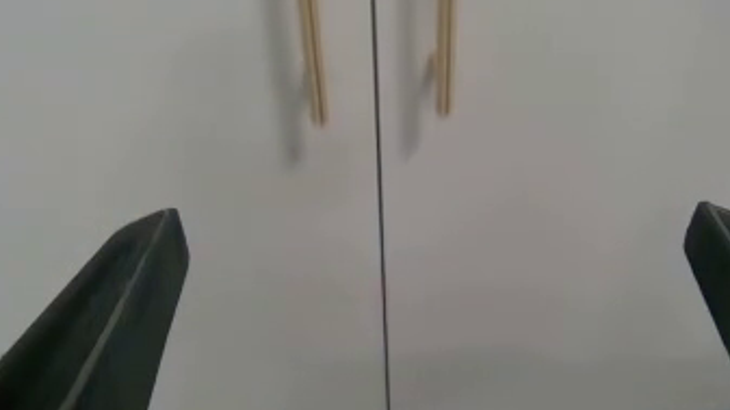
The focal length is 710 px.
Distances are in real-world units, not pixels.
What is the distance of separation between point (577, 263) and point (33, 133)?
43.5 cm

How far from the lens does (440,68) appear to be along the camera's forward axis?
0.456 metres

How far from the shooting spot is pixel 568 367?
70.6cm

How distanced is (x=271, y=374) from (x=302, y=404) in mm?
58

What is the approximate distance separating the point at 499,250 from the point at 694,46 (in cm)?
21.2

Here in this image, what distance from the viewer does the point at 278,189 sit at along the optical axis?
529 millimetres

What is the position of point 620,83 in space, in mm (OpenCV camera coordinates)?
(179, -85, 501)

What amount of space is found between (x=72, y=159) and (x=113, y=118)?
46mm

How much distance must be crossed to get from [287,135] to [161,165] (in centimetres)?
9.0

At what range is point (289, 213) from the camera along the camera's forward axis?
1.784 ft

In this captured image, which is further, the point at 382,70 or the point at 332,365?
the point at 332,365

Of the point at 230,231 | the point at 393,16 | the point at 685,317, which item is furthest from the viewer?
the point at 685,317

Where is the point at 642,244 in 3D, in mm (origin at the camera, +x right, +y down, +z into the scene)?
(239, 34, 605)

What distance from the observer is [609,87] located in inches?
19.79

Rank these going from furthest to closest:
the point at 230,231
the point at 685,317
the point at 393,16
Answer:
1. the point at 685,317
2. the point at 230,231
3. the point at 393,16

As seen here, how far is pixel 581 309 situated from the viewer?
0.650 m

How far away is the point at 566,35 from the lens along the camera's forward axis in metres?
0.472

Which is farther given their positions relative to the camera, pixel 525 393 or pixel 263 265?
pixel 525 393

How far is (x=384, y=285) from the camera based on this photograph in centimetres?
60.3

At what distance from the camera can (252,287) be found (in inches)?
23.16

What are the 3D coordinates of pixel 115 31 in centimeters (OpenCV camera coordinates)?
(-14.8, -10.3, 43.7)

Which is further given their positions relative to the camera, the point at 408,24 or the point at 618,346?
the point at 618,346

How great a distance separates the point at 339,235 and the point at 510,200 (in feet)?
0.451
